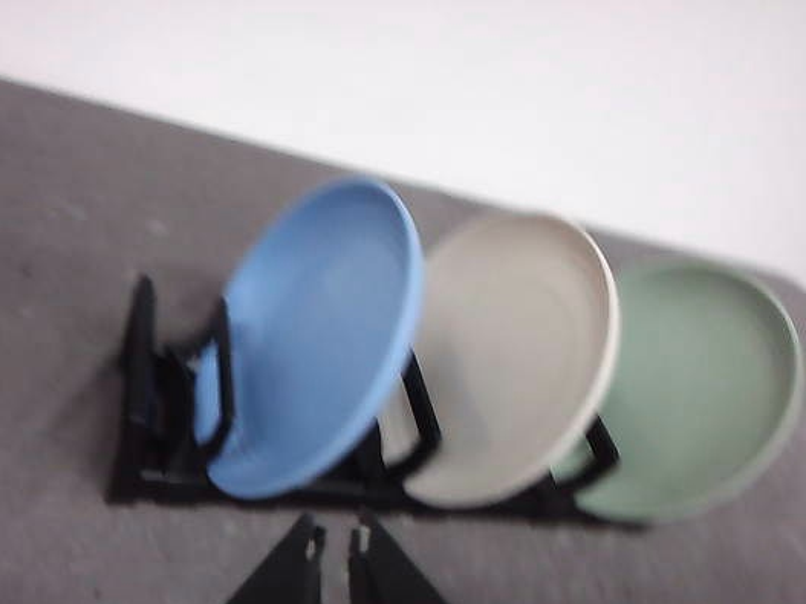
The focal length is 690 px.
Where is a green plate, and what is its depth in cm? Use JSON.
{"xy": [705, 393], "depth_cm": 49.5}
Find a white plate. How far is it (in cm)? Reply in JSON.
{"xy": [519, 332], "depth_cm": 46.1}
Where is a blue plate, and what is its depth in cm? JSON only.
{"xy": [325, 294], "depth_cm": 44.2}
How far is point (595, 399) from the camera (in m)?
0.384
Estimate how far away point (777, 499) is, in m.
0.649
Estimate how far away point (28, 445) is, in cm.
41.5
